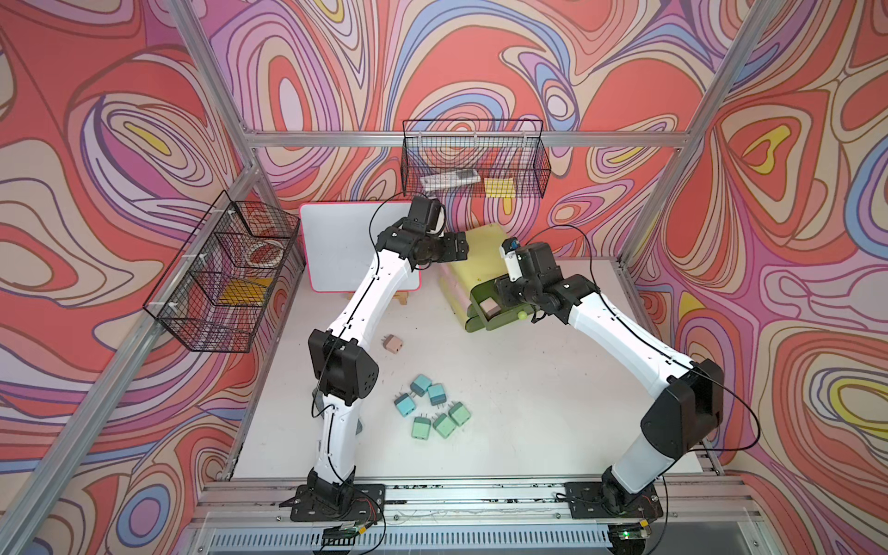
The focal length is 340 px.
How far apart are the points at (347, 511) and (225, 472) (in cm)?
35.6
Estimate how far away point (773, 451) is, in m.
0.695
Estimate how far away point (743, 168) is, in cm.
76.0
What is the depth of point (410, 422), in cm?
86.1
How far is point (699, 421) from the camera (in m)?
0.474
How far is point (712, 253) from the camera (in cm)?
84.9
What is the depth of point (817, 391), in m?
0.611
